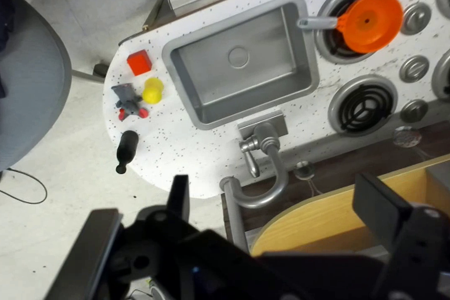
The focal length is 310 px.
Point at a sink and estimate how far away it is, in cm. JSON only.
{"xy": [242, 62], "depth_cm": 60.2}
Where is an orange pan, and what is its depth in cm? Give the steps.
Location: (375, 25)
Edges: (297, 27), (401, 27)
Apparent size = 401 − 297 = 104 px
True size ≈ 16.0 cm
Distance = focal length × true size ÷ apparent size = 310 × 16.0 ÷ 104 = 47.7 cm
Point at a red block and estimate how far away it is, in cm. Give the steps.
Location: (139, 62)
Edges: (135, 52), (143, 73)
Apparent size = √((143 − 135)² + (73 − 52)²) = 22 px
True size ≈ 3.4 cm
Distance = focal length × true size ÷ apparent size = 310 × 3.4 ÷ 22 = 47.9 cm
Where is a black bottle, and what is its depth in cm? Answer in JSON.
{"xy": [127, 150], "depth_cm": 54.0}
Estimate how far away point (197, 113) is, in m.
0.581
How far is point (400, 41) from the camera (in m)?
0.530
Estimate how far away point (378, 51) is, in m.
0.536
